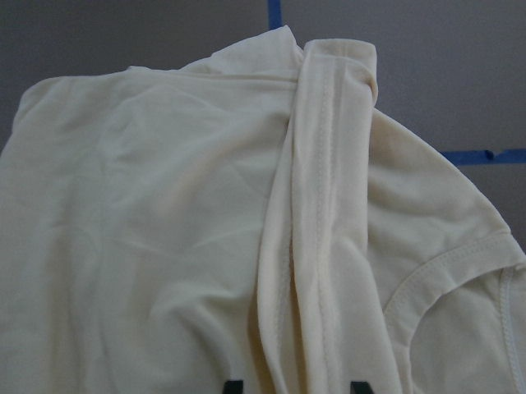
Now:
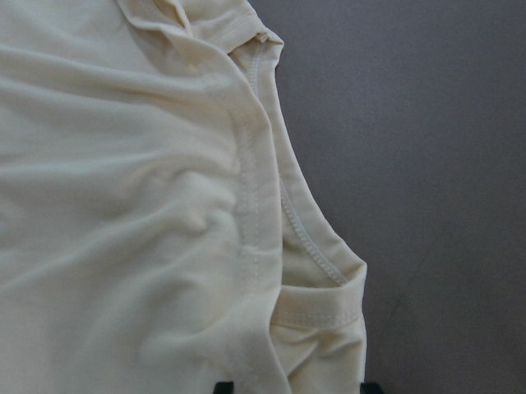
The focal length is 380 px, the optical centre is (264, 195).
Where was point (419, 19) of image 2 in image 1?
out of view
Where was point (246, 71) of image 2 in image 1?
[496, 302]
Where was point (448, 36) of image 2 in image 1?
out of view
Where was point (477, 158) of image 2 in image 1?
out of view
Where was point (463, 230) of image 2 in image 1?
out of view
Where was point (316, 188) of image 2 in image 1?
out of view
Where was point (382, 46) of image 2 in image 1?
out of view
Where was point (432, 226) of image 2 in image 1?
out of view
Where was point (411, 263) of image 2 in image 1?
out of view
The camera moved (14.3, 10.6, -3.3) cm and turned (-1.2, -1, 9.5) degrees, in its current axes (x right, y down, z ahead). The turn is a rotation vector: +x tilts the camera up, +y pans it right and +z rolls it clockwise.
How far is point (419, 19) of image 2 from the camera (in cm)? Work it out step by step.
Match in image 1: out of view, so can't triangulate
Depth ≈ 23.2 cm
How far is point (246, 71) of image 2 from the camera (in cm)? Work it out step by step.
Match in image 1: (496, 302)
Lens distortion: small
Without the rotation = (496, 302) rotated by (1.2, 1, -9.5) degrees = (518, 254)
Parallax in x = 518 - 246 = 272 px
Pixels from centre = 518 - 264 = 254 px
Depth = (focal length × move right - pixels from centre × move ahead) / parallax = (380 × 14.3 - 254 × (-3.3)) / 272 = (5434 - (-838.2)) / 272 = 6272.2 / 272 = 23.1 cm
